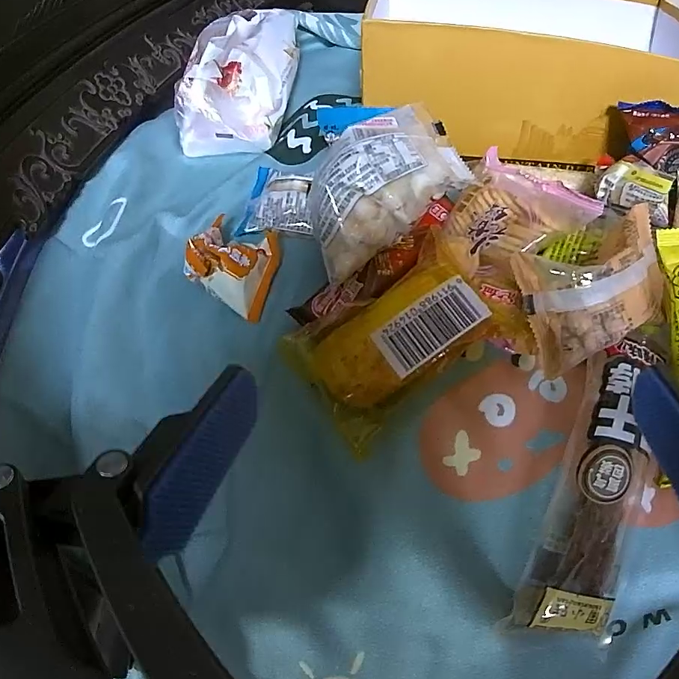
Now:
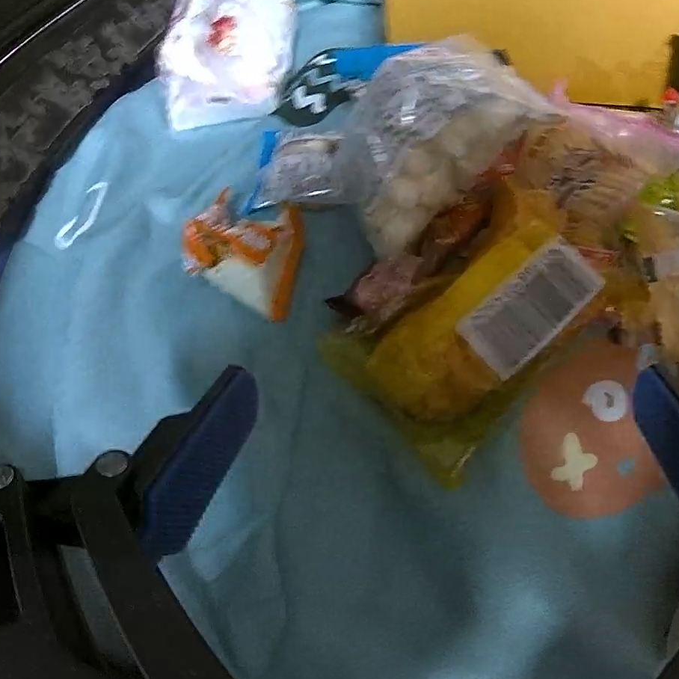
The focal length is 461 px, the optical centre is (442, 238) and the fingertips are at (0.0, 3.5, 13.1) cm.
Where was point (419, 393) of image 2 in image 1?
[340, 384]
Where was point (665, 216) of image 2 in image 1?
[548, 265]
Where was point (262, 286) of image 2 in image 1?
[243, 294]
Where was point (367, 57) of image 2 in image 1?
[342, 115]
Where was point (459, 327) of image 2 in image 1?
[372, 337]
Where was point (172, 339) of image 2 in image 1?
[170, 328]
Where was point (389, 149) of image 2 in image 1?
[341, 199]
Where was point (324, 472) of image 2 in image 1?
[270, 441]
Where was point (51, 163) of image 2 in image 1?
[81, 177]
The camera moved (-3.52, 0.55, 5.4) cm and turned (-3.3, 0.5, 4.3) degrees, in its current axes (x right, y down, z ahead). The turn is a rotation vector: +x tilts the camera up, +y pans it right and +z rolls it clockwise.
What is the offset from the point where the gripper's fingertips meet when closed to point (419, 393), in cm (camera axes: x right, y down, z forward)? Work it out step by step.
Same point in image 1: (340, 384)
Lens distortion: small
With the camera's turn undone = (340, 384) rotated by (3.3, -0.5, -4.3) degrees = (348, 363)
Shift in x = 348 - 419 = -71 px
Pixels from centre = 348 - 442 = -94 px
Depth = (focal length × move right - pixels from centre × move ahead) / shift = (461 × (-3.52) - (-94) × 5.4) / (-71) = (-1622.72 - (-507.6)) / (-71) = -1115.12 / (-71) = 15.7 cm
Right of the camera ≈ -0.8 cm
Down from the camera ≈ 5.5 cm
Offset = (right, down, depth) - fingertips = (-0.8, 5.5, 15.7) - (0.0, 3.5, 13.1) = (-0.8, 2.0, 2.6) cm
Is that point where the fingertips would close? no
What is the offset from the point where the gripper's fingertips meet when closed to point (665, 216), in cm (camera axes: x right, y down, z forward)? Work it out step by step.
Same point in image 1: (548, 265)
Lens distortion: too large to triangulate
Estimated depth ≈ 15.9 cm
Right of the camera ≈ 8.4 cm
Down from the camera ≈ -0.8 cm
Offset = (right, down, depth) - fingertips = (8.4, -0.8, 15.9) - (0.0, 3.5, 13.1) = (8.4, -4.3, 2.8) cm
Is that point where the fingertips would close? no
